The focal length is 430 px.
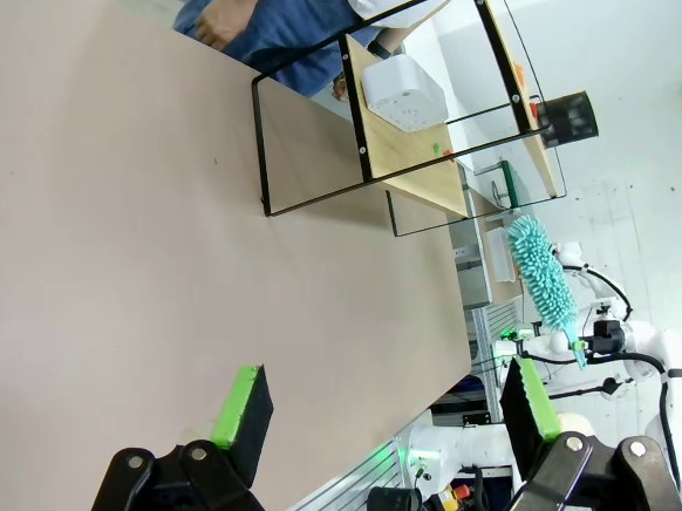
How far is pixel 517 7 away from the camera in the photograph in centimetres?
180.6

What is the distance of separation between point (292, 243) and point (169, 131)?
0.228m

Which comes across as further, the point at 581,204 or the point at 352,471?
the point at 581,204

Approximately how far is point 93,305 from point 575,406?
12.231 feet

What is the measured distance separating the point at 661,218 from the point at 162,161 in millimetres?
3609

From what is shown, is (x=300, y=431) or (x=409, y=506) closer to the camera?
(x=300, y=431)

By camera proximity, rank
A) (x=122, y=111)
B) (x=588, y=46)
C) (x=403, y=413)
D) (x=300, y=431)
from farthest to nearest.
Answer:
(x=588, y=46) > (x=403, y=413) > (x=300, y=431) > (x=122, y=111)

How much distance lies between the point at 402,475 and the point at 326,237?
67.9 cm

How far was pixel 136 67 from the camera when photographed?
0.397 m

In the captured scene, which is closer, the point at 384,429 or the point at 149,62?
the point at 149,62

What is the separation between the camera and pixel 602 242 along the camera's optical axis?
118.20 inches

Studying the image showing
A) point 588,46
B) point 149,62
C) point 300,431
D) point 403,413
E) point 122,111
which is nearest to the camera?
point 122,111

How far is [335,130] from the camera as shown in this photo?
0.754 m

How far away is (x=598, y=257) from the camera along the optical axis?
302.1 cm

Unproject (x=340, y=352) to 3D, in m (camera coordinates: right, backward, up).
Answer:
(-0.001, -0.623, -0.144)

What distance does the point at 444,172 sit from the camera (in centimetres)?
70.6

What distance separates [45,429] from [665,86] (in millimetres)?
3895

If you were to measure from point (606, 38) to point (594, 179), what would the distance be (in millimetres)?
1366

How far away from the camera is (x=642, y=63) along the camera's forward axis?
2213mm

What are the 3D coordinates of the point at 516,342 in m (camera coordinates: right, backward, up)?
(0.904, -2.037, -0.453)

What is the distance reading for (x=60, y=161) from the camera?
31.0 cm

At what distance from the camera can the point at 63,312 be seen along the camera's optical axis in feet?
0.959

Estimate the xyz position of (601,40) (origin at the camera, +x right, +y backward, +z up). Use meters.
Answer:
(1.587, -2.002, 1.309)
